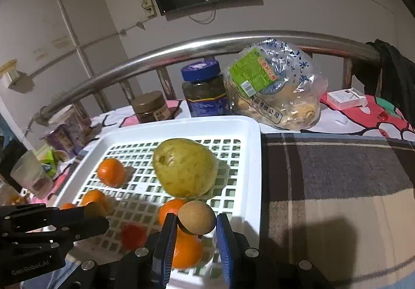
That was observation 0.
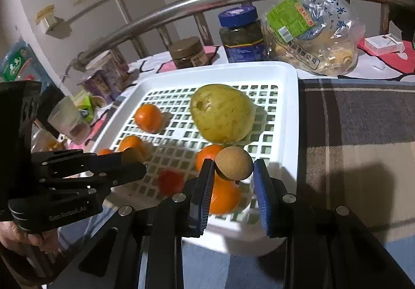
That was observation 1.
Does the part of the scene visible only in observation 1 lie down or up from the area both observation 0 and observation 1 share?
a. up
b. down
b
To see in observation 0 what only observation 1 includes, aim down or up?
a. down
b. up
a
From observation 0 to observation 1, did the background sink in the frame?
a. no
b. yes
a
